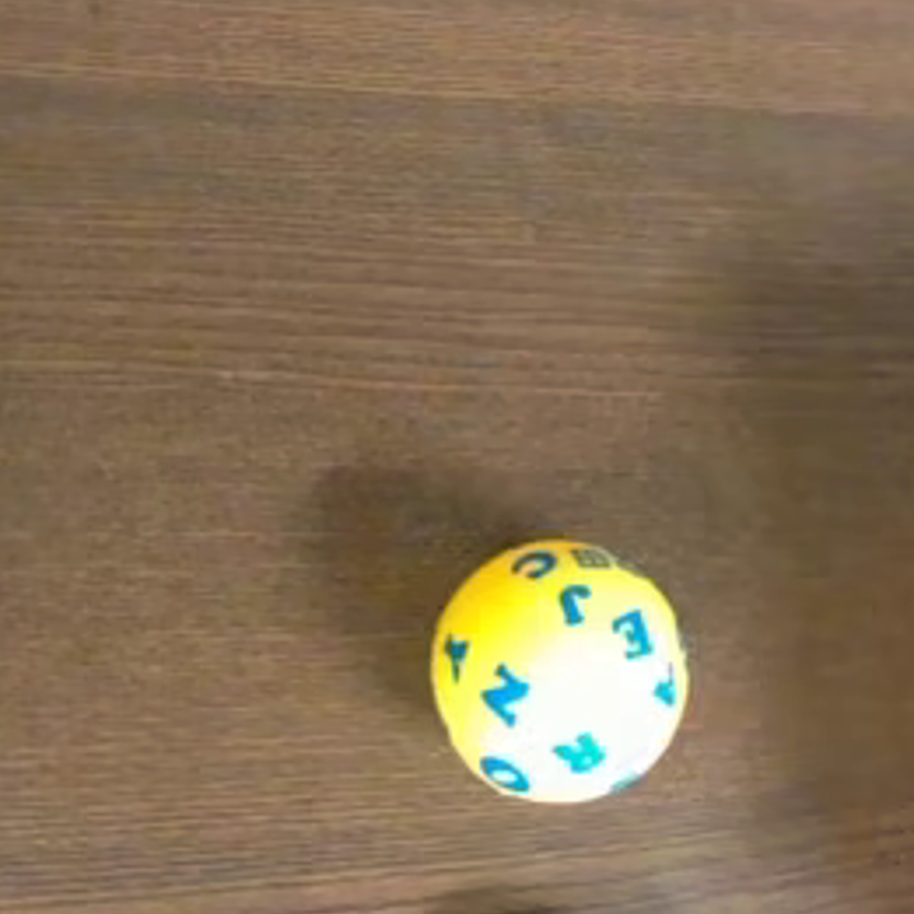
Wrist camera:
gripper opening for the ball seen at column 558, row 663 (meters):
0.062
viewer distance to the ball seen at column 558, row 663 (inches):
10.6
